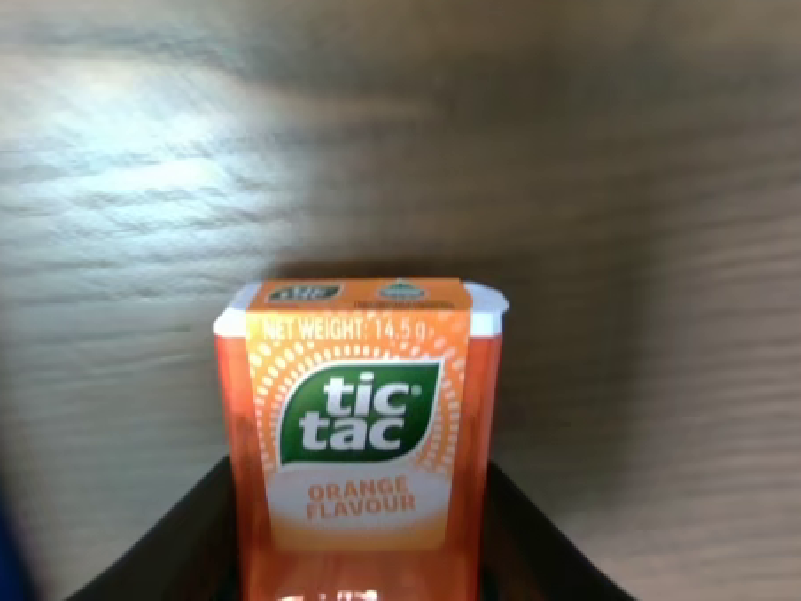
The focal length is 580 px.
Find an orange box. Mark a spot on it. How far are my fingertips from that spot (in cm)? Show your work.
Where the fingertips would meet: pixel (348, 496), depth ~ 9.6 cm
Orange box: pixel (357, 359), depth ~ 7.3 cm
Forward = object depth - fingertip depth = 7.3 - 9.6 = -2.3 cm
Right of the fingertips ~ 0.1 cm
Down from the fingertips ~ -2.6 cm
Total distance = sqrt(forward**2 + right**2 + down**2) = sqrt((-2.3)**2 + 0.1**2 + (-2.6)**2) = 3.5 cm
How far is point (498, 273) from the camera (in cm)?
10.5
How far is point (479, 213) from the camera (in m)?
0.102
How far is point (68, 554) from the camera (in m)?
0.114
